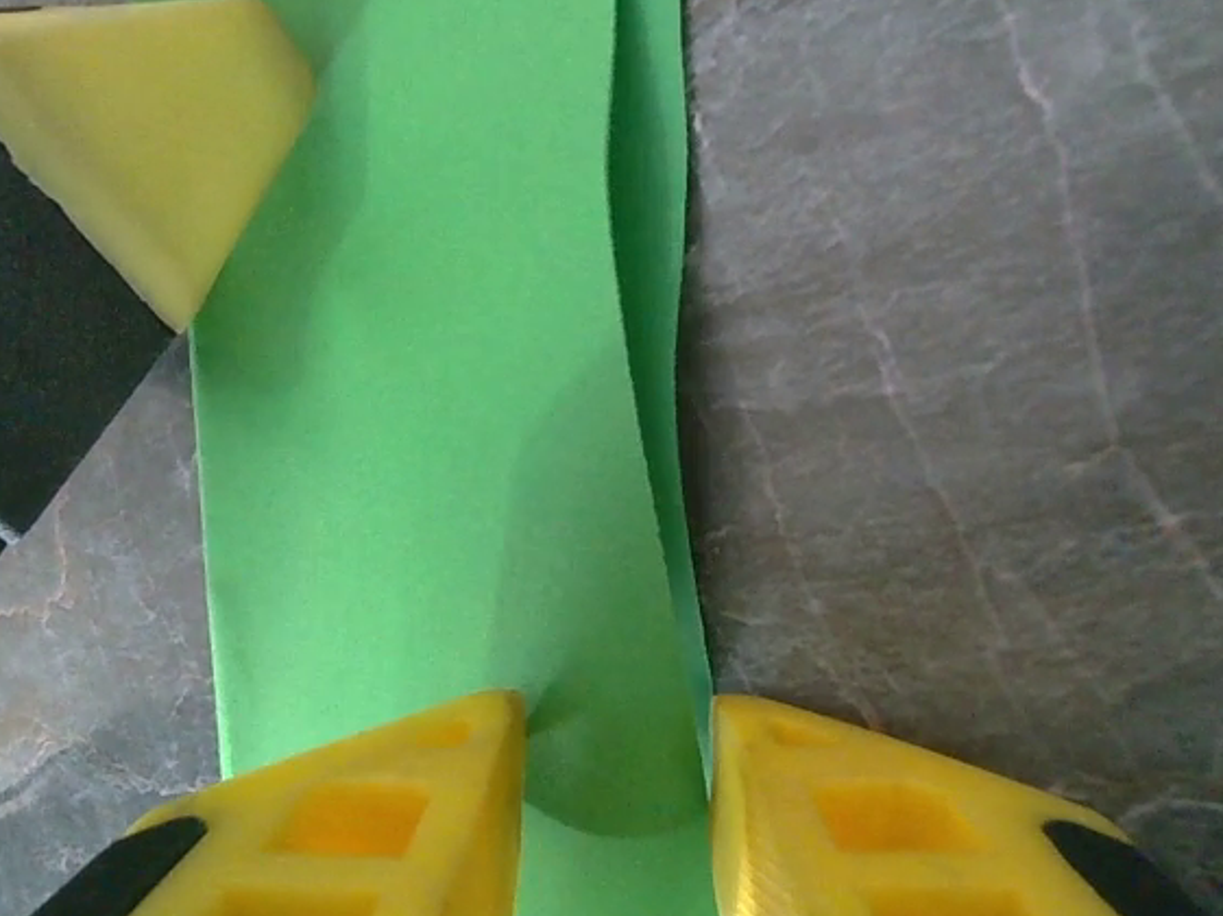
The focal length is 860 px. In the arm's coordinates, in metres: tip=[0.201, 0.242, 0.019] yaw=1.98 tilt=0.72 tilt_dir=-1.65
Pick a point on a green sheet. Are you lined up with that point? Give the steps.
Green sheet: at (437, 526)
Where the gripper would land if lowered straight down: (647, 712)
Error right in the image ≈ -0.034 m
Error up in the image ≈ 0.017 m
Image right, in the arm's axes = (cos(yaw), sin(yaw)) = (cos(1.98), sin(1.98)) = (-0.398, 0.917)
Image up, in the arm's axes = (-sin(yaw), cos(yaw)) = (-0.917, -0.398)
Move = error right · image right + error up · image up = -0.034 · (-0.398, 0.917) + 0.017 · (-0.917, -0.398) = (-0.002, -0.038) m
Target = tip + move = (0.201, 0.242) + (-0.002, -0.038) = (0.199, 0.204) m
Distance to move = √((-0.002)² + (-0.038)²) = 0.038 m
Lined up (within 0.02 m)? 0.038 ≥ 0.02, so no
